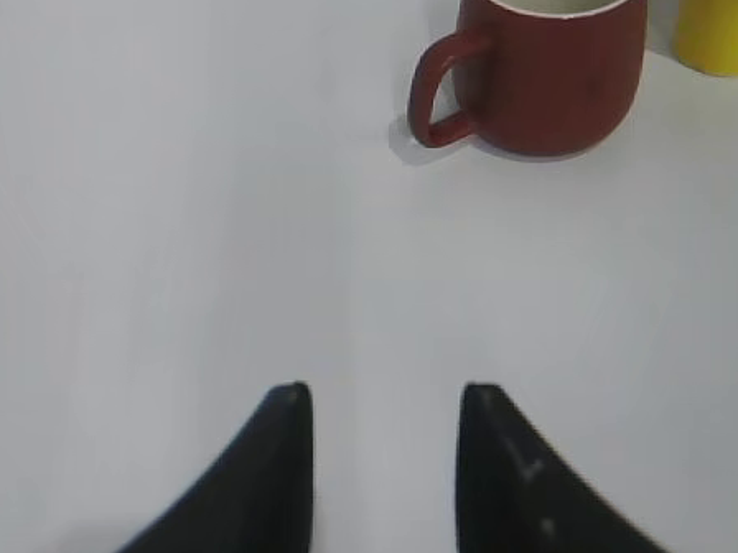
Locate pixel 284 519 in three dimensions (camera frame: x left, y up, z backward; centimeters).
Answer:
(1.0, -2.8, -9.6)

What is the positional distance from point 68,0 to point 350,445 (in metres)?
0.366

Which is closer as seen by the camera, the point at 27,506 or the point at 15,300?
the point at 27,506

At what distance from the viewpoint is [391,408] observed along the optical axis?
0.313 meters

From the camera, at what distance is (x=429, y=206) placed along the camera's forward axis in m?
0.377

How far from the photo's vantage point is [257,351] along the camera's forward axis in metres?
0.334

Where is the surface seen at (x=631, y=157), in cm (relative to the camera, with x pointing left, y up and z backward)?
(-12.6, 5.7, -38.8)

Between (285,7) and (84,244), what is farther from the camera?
(285,7)

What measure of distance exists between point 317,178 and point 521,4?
0.446 ft

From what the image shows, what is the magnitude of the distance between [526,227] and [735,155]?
4.30 inches

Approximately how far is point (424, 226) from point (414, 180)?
1.18 inches

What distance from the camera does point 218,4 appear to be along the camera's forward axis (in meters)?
0.500

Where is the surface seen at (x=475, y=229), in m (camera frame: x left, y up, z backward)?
(-0.048, 0.021, -0.367)

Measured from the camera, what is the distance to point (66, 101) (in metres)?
0.445

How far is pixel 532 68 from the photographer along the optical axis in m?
0.351

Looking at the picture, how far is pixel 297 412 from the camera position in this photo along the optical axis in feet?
0.353

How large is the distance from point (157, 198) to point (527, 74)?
18.5 cm

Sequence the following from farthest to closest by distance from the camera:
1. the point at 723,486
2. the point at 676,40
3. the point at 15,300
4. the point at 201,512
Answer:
the point at 676,40 → the point at 15,300 → the point at 723,486 → the point at 201,512

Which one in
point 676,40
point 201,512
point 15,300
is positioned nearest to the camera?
point 201,512

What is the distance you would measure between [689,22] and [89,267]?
0.318 meters

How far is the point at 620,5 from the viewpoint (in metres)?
0.332

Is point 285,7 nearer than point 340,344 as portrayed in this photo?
No

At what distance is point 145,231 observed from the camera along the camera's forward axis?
0.381m
